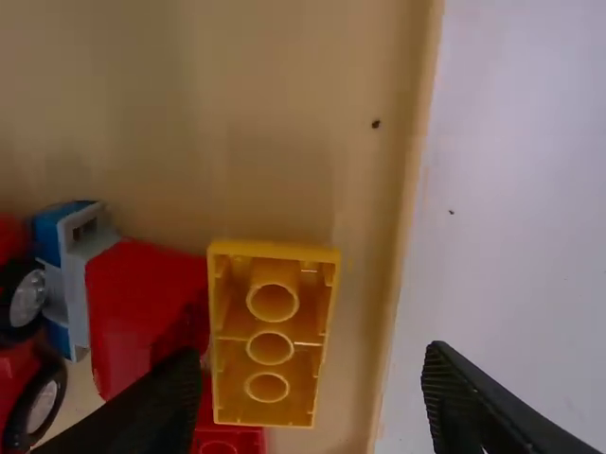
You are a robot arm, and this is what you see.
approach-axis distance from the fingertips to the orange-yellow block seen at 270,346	1.1 cm
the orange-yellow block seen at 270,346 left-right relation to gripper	left
